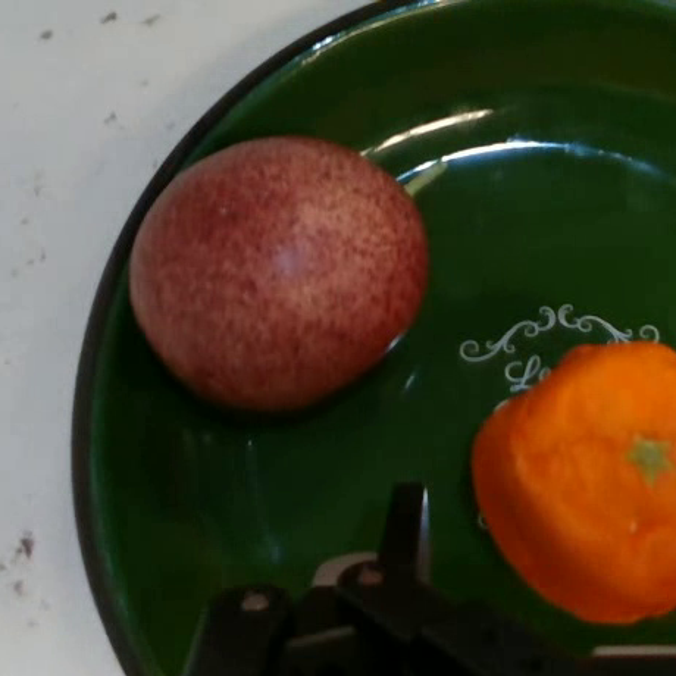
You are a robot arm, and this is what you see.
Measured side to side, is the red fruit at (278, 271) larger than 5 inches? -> Nope
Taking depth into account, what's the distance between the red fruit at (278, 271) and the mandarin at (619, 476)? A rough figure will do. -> 3 inches
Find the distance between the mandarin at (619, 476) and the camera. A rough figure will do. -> 7 inches
